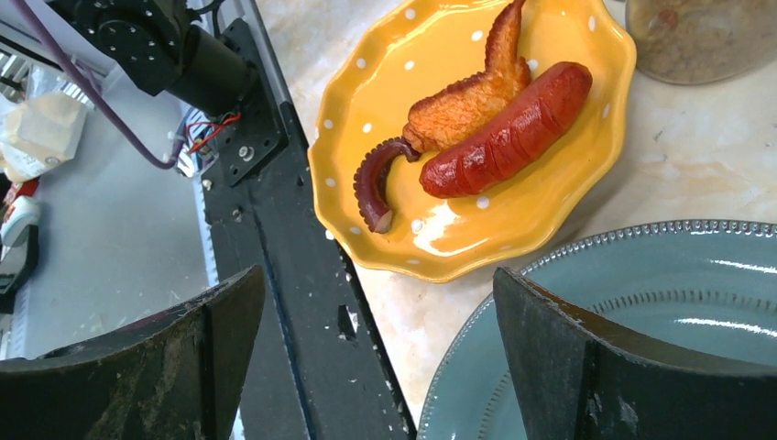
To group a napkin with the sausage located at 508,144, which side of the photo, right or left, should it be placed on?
right
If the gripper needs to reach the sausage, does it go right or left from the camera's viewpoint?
right
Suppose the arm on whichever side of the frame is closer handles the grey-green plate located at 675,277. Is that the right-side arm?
yes
